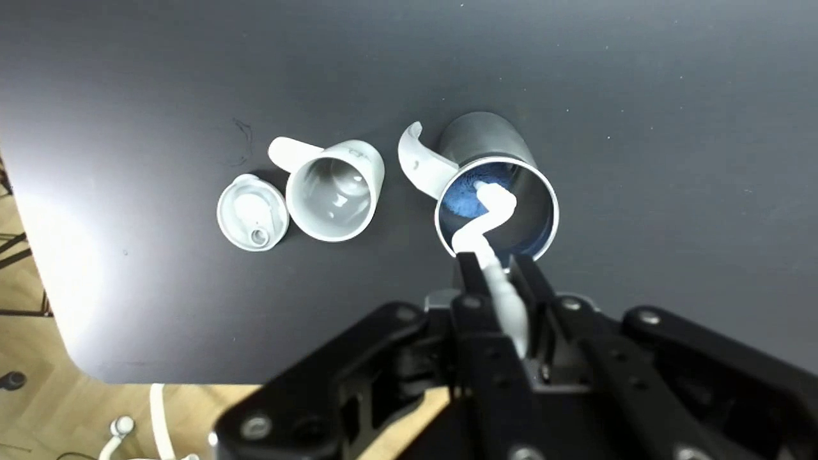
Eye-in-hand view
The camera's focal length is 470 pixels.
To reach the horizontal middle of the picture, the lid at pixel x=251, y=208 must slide right.
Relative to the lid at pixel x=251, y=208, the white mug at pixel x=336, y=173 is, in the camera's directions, 107 millimeters to the right, 40 millimeters up and 20 millimeters back.
